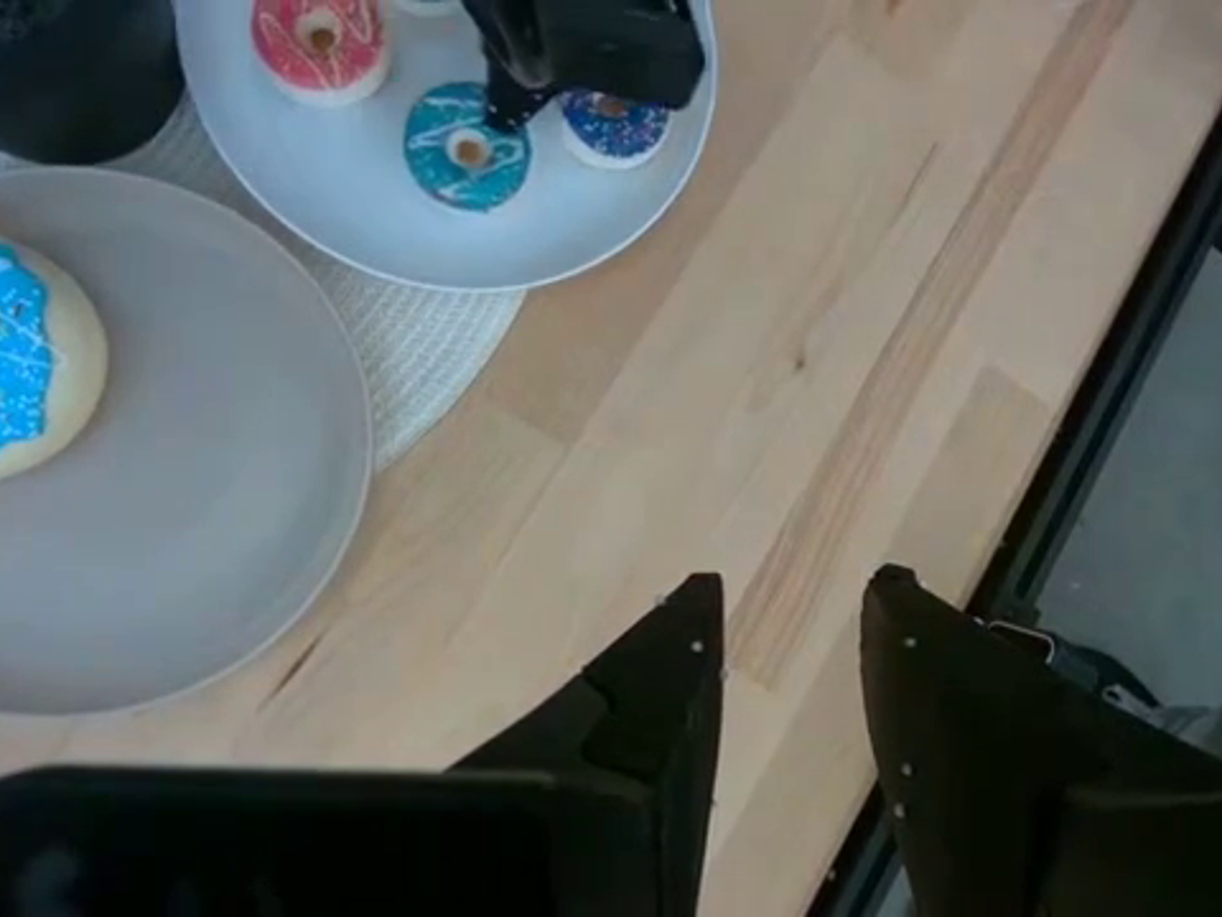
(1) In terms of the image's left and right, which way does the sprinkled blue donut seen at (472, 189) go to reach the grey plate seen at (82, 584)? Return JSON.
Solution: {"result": "left"}
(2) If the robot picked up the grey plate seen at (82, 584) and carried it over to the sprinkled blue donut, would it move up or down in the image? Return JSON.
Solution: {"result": "up"}
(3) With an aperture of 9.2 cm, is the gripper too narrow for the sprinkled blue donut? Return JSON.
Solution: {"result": false}
